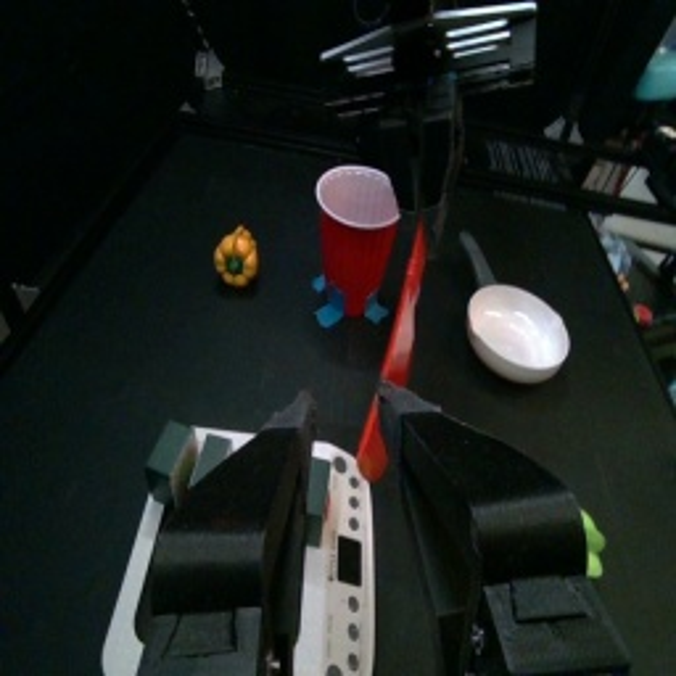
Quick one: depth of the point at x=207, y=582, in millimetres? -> 69 millimetres.
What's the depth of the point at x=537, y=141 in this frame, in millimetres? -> 748 millimetres.
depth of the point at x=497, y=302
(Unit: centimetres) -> 47.4 centimetres.
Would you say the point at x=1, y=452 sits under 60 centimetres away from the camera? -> Yes.
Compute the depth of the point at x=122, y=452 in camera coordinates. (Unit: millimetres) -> 346 millimetres.
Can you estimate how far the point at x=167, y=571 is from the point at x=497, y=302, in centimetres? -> 46.0 centimetres.
